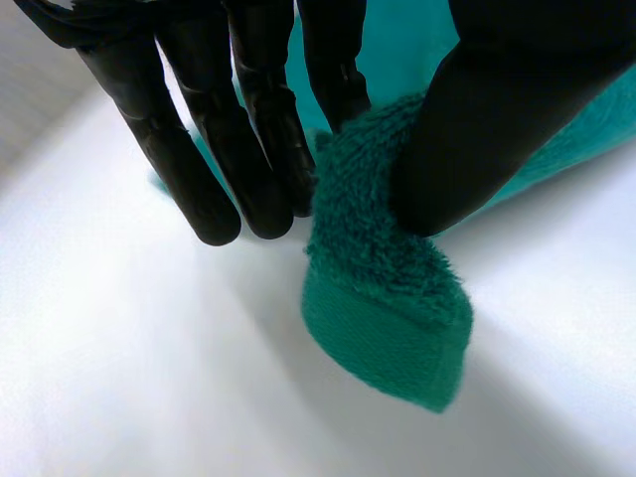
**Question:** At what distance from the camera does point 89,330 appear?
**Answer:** Somewhere near 31.0cm.

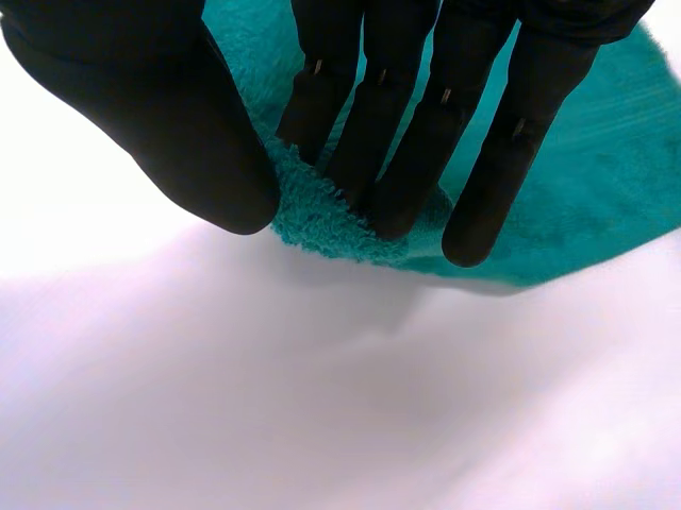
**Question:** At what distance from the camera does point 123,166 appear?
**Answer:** Somewhere near 21.4cm.

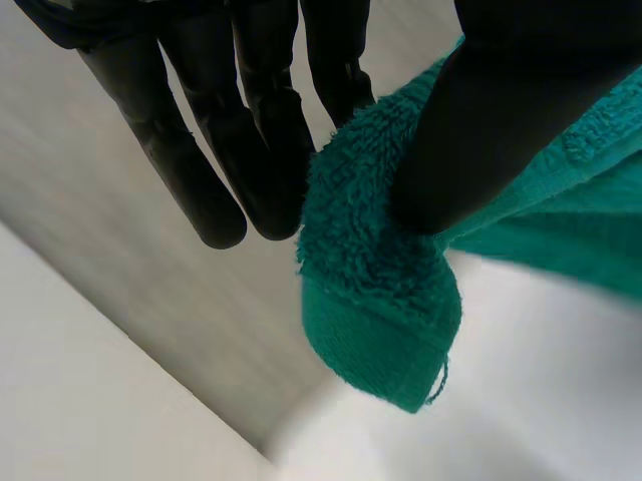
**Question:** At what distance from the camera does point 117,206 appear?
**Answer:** Somewhere near 48.5cm.

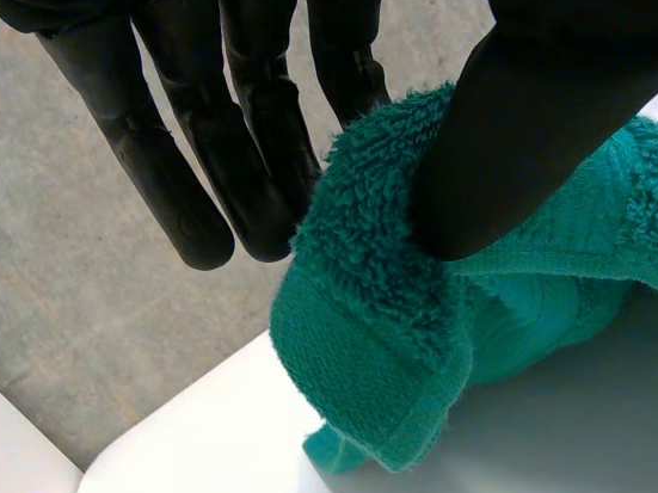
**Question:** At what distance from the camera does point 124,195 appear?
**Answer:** Somewhere near 53.6cm.

